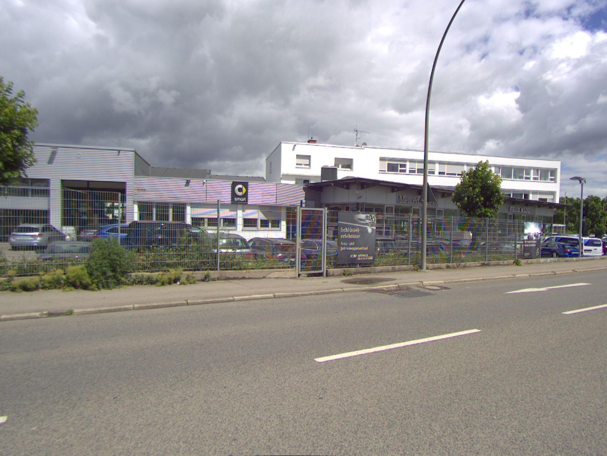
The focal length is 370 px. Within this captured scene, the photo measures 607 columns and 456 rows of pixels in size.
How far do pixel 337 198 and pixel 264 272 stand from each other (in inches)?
780

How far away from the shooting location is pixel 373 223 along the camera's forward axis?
44.0 ft

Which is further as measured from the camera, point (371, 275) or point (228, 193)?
point (228, 193)

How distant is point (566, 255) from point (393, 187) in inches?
500

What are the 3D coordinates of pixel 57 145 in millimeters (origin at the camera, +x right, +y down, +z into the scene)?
(-16930, -5426, 25318)

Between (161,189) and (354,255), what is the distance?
62.3ft

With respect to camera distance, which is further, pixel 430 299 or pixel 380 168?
pixel 380 168

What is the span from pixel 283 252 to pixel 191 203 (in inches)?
705

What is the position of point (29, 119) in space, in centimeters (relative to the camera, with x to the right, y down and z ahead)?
(-728, -275, 975)

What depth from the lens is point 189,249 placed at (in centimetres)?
1031

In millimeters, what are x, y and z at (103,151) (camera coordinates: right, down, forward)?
(-14091, -5197, 26001)

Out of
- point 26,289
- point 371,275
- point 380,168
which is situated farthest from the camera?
point 380,168

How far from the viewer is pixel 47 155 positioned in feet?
82.3

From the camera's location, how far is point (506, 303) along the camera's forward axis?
26.8 feet

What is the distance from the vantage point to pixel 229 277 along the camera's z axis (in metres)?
10.4

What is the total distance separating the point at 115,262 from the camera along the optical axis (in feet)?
28.6

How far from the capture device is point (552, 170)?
51.4m

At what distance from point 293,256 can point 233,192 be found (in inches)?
690

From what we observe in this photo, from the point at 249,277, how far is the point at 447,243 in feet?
29.9

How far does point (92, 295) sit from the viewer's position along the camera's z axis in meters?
7.48

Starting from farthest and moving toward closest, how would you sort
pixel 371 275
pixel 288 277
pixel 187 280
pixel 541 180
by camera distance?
1. pixel 541 180
2. pixel 371 275
3. pixel 288 277
4. pixel 187 280

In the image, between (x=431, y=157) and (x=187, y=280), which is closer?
(x=187, y=280)

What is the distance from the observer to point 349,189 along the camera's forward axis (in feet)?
95.0
